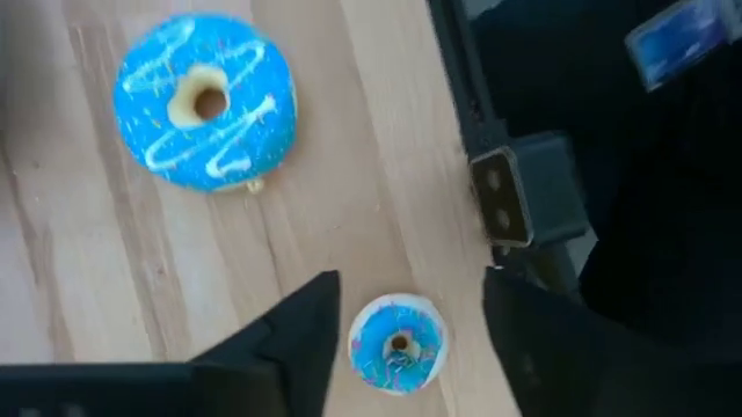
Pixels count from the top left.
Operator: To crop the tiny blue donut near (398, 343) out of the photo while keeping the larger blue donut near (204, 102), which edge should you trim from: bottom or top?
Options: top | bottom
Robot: bottom
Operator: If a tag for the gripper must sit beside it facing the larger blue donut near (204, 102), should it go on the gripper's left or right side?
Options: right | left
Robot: left
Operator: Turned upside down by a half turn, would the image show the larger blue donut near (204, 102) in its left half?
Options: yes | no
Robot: no
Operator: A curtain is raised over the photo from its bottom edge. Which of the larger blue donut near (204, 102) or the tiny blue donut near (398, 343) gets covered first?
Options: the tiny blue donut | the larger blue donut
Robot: the tiny blue donut
